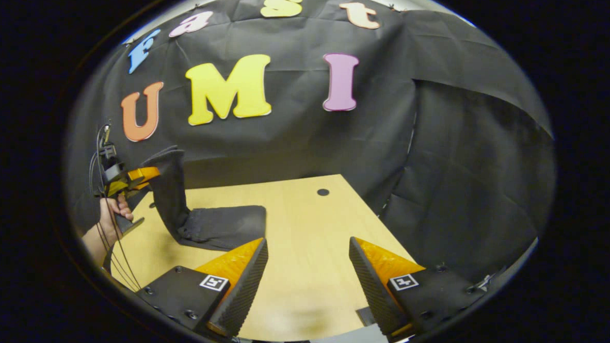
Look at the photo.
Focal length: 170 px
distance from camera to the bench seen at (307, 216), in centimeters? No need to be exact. about 31 centimeters
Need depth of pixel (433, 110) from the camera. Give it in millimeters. about 313 millimeters
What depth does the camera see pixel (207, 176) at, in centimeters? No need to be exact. about 40 centimeters
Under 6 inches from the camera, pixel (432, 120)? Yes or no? no
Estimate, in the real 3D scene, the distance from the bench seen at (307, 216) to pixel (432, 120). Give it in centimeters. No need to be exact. about 42 centimeters
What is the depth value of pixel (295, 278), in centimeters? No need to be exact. about 18 centimeters
